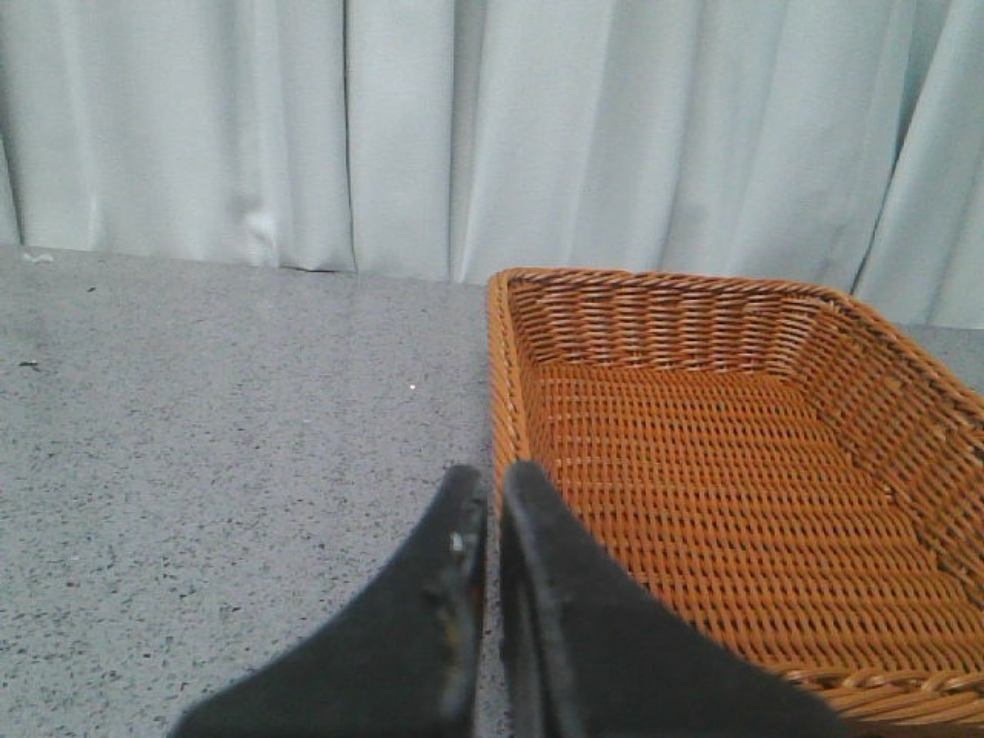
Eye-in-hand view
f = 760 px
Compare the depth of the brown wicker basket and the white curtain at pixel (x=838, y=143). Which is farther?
The white curtain
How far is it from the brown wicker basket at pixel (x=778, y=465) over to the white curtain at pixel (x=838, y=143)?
Roughly 30 centimetres
